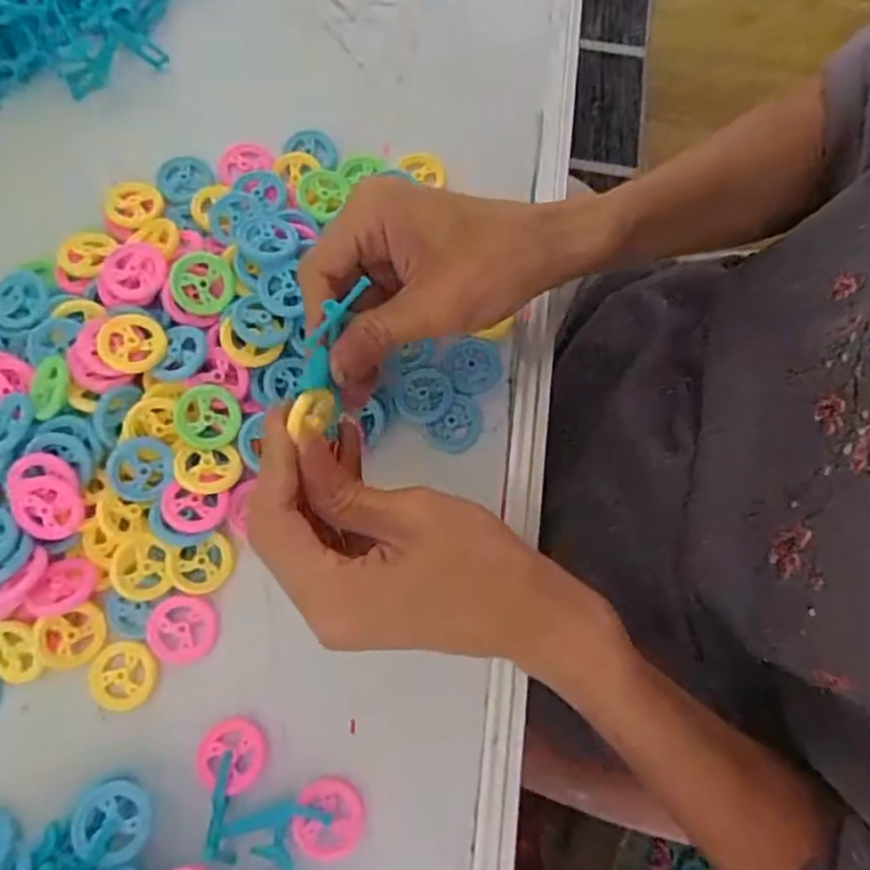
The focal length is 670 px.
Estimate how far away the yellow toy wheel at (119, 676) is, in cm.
30.2
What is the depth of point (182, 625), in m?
0.301
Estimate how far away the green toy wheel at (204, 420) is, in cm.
31.6
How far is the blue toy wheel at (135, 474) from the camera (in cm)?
30.7
